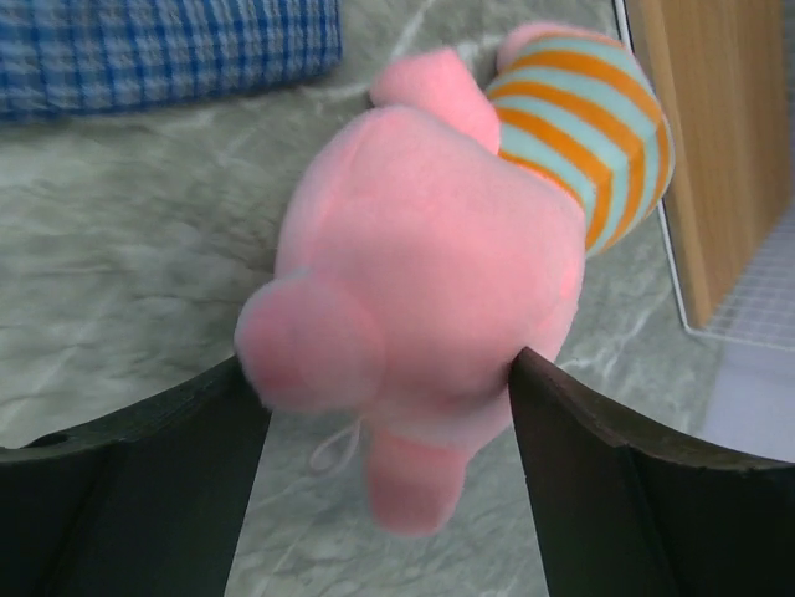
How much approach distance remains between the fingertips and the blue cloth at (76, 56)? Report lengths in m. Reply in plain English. Moving straight along its axis, the tool tip reaches the level of the blue cloth at (76, 56) after 0.038 m.
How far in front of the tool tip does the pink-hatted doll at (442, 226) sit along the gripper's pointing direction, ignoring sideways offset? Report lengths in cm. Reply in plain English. Moving straight along its axis, the tool tip reaches the level of the pink-hatted doll at (442, 226) after 1.0 cm.
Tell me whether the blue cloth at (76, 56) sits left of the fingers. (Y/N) Y
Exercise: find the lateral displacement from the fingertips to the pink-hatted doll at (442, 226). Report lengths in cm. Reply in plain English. Measured sideways from the fingers, the position of the pink-hatted doll at (442, 226) is 1.4 cm right.
